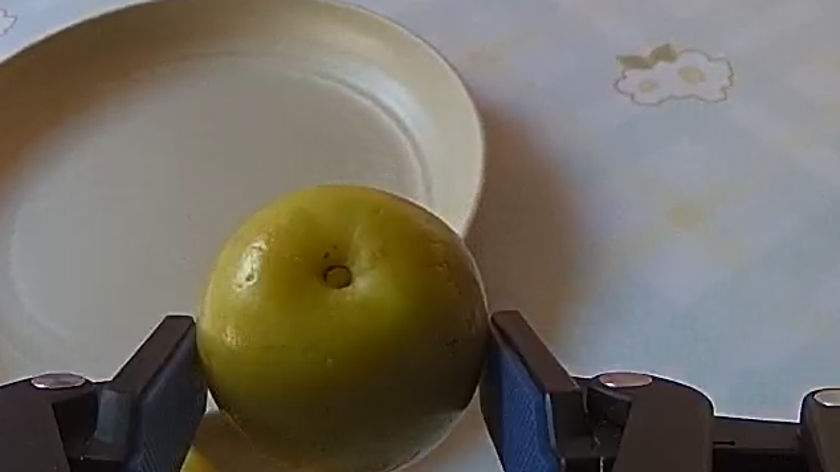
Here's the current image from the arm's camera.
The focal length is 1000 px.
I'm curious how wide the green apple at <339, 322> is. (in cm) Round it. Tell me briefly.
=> Just about 4 cm.
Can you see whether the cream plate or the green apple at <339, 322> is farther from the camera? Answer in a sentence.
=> The cream plate is further away.
